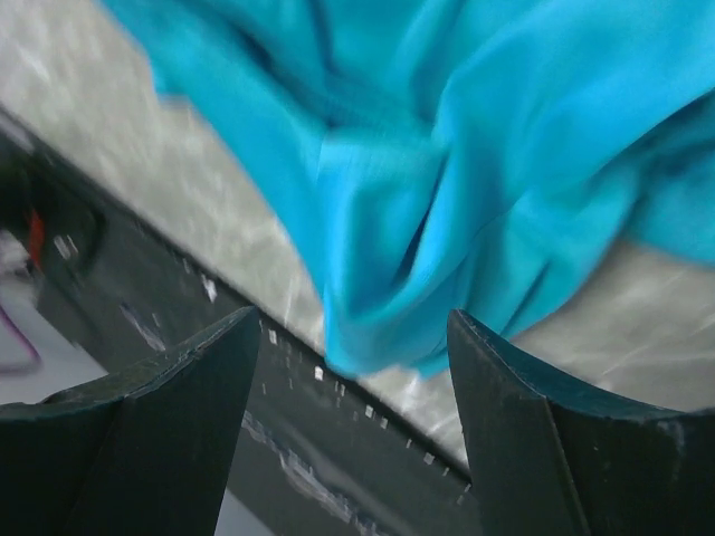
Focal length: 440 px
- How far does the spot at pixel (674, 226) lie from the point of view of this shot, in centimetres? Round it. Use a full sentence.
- Relative to the camera, the spot at pixel (674, 226) sits at a depth of 18 cm.
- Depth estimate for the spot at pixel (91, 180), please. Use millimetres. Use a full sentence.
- The camera sees the spot at pixel (91, 180) at a depth of 347 mm.
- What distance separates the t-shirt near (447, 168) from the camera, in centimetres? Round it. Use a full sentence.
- Relative to the camera, the t-shirt near (447, 168) sits at a depth of 17 cm.
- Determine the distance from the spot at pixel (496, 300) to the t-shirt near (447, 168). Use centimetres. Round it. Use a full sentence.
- As the crow flies, the spot at pixel (496, 300) to the t-shirt near (447, 168) is 7 cm.
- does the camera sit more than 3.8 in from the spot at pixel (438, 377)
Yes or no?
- Yes.
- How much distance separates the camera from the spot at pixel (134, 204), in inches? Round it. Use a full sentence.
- The range from the camera to the spot at pixel (134, 204) is 13 in.
